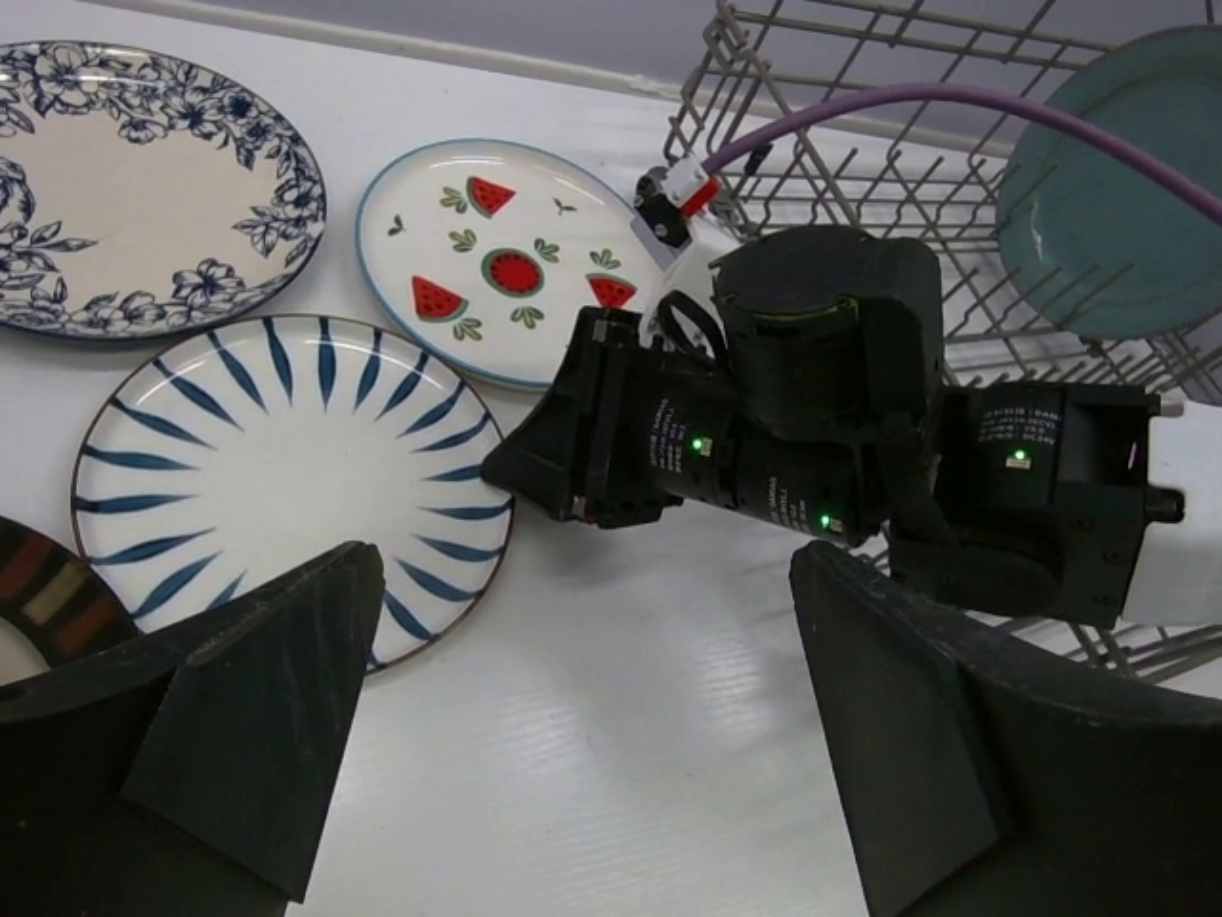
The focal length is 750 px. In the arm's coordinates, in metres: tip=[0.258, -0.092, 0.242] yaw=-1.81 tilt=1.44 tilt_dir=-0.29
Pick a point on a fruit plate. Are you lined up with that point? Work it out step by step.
Fruit plate: pixel (489, 239)
Where the gripper would land, going straight down: (439, 757)
Error right in the picture ≈ -0.005 m, after correcting for the viewing angle (in raw pixels, the point is right of the landing spot)
Error up in the picture ≈ 0.321 m
Picture right, in the arm's axes = (cos(yaw), sin(yaw)) = (cos(-1.81), sin(-1.81)) = (-0.237, -0.972)
Picture up, in the arm's axes = (-sin(yaw), cos(yaw)) = (0.972, -0.237)
Move = error right × picture right + error up × picture up = -0.005 × (-0.237, -0.972) + 0.321 × (0.972, -0.237) = (0.313, -0.071) m
New position = tip + move = (0.258, -0.092) + (0.313, -0.071) = (0.571, -0.163) m
Length of the move = √(0.313² + (-0.071)²) = 0.321 m
Lined up (within 0.02 m)? 0.321 ≥ 0.02, so no
